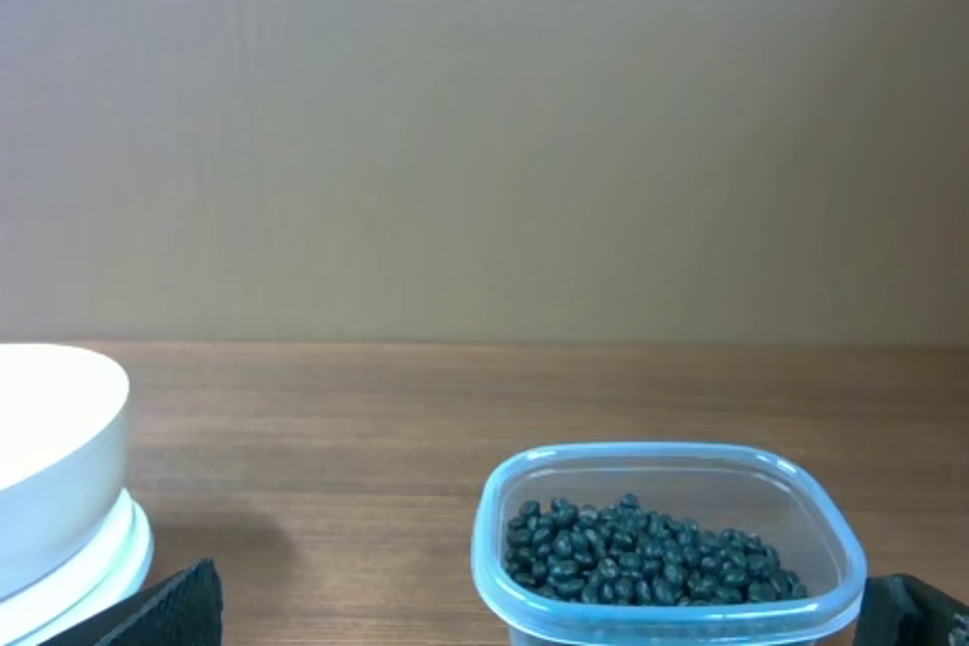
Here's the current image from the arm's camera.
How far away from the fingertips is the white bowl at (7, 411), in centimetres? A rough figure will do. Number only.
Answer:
40
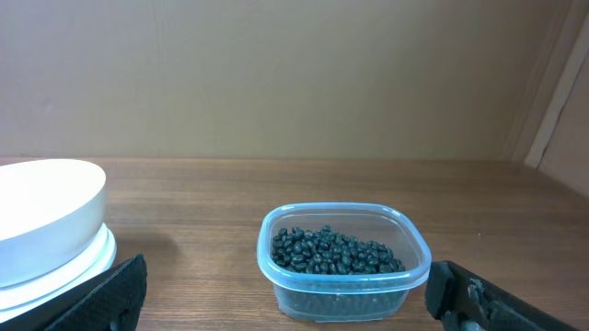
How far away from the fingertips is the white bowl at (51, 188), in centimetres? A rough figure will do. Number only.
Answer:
40
